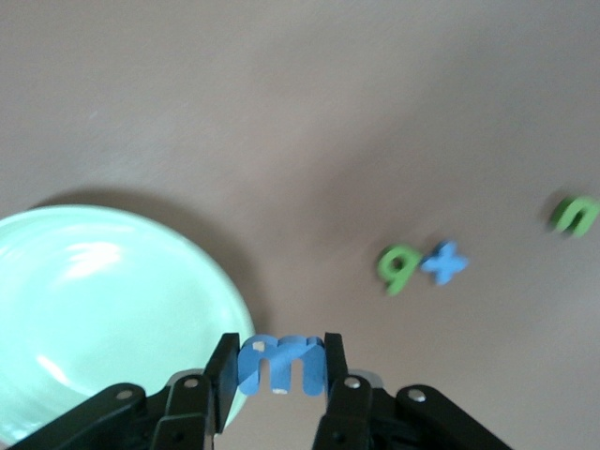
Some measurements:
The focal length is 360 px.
**Question:** Could you estimate how far the green plate at (103, 309) is from the camera? I need it in meters. Reply in plain English.
**Answer:** Measured from the camera, the green plate at (103, 309) is 0.246 m away.

**Question:** What distance separates the spot at (462, 97) from the camera? I need it in meters. Reply in plain English.
**Answer:** Along the camera's viewing axis, the spot at (462, 97) is 0.222 m out.

**Question:** Quick one: the spot at (341, 378) nearer the lens than the spot at (529, 89)? Yes or no?
**Answer:** yes

**Question:** From the green plate at (103, 309), how far is the spot at (521, 381)? I need it in meters. Reply in plain English.
**Answer:** Measured point to point, the green plate at (103, 309) and the spot at (521, 381) are 0.327 m apart.

**Question:** Between the spot at (521, 381) and the spot at (384, 199), what's closest to the camera? Reply in plain English.
**Answer:** Between the spot at (521, 381) and the spot at (384, 199), the lens is nearest to the spot at (384, 199).

